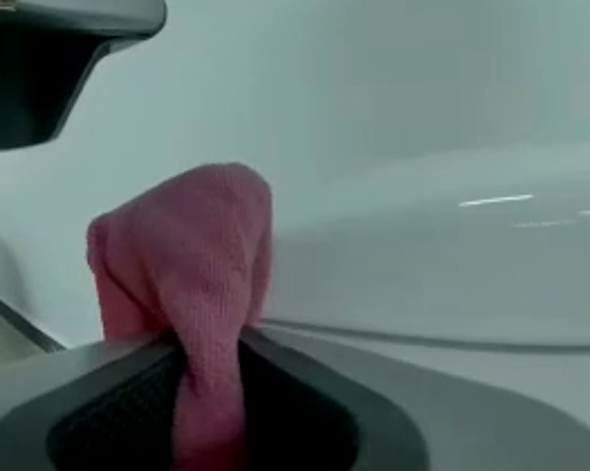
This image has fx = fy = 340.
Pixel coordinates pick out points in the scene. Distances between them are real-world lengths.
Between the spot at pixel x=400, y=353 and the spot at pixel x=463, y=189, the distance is 0.215 meters.
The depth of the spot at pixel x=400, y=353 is 0.439 meters.
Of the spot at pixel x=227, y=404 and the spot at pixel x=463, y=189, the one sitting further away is the spot at pixel x=463, y=189.
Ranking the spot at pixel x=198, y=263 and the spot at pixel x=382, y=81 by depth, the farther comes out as the spot at pixel x=382, y=81.
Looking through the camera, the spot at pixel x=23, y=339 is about 0.970 meters away.
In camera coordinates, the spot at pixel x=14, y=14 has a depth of 0.089 meters.
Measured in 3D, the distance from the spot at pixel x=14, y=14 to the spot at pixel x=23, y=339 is 1.303 meters.
